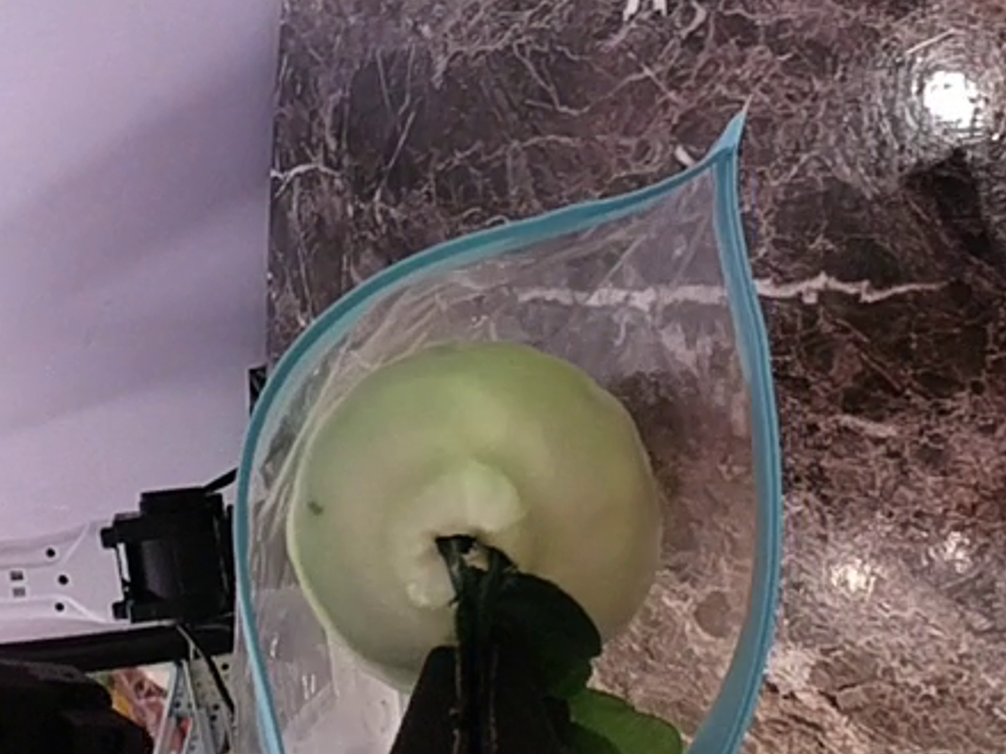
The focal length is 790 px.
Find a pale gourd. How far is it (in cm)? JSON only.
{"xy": [491, 443], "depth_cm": 9.9}
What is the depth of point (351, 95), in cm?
44.9
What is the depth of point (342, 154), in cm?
46.8
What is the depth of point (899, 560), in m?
0.160
